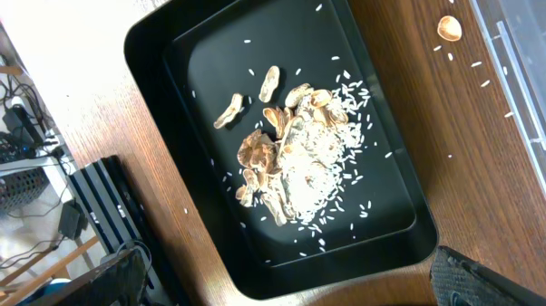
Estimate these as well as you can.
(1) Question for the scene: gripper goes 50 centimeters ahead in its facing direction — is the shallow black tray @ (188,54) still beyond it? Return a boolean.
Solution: false
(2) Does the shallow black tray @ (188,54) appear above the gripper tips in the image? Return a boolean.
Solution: true
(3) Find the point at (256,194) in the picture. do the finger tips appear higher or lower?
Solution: lower
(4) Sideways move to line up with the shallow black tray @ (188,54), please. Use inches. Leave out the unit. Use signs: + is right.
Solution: -3.8
